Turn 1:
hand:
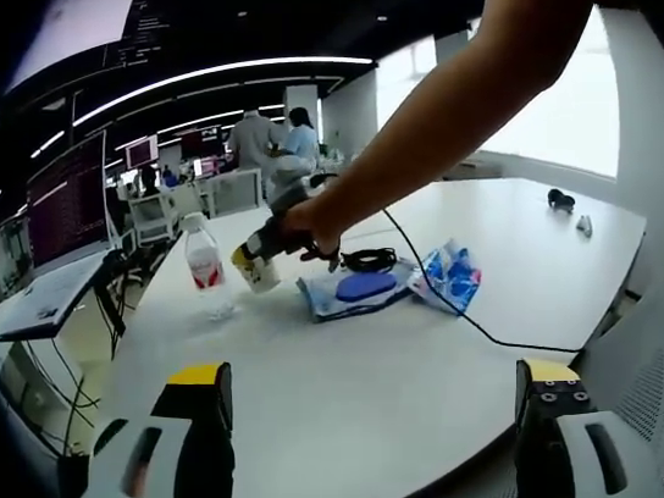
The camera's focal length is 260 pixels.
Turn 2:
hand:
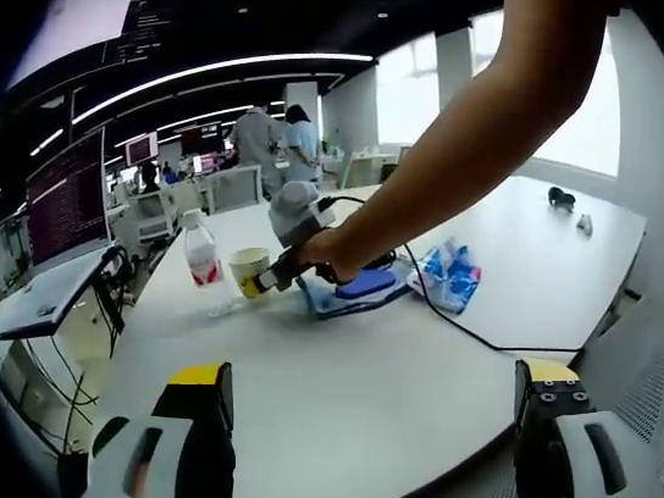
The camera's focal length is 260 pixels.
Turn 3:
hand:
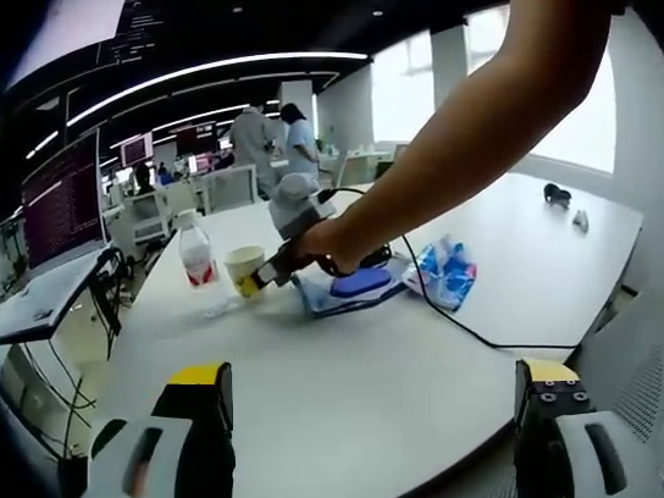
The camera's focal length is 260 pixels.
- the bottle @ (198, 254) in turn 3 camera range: 36.0 cm
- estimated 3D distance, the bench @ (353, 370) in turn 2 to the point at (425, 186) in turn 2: 21.8 cm
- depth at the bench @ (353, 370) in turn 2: 27.9 cm
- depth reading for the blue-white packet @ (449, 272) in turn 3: 39.6 cm
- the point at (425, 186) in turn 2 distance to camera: 22.8 cm
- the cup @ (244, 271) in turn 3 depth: 39.7 cm
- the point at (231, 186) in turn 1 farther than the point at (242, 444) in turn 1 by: 166.8 cm
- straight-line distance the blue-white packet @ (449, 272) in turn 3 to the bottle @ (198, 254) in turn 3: 40.3 cm
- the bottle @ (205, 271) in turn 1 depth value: 36.9 cm
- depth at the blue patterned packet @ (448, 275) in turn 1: 39.1 cm
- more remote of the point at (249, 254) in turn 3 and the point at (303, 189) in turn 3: The point at (249, 254) in turn 3
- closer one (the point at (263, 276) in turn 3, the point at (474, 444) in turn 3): The point at (474, 444) in turn 3
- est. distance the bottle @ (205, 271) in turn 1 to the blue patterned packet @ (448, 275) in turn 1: 38.9 cm
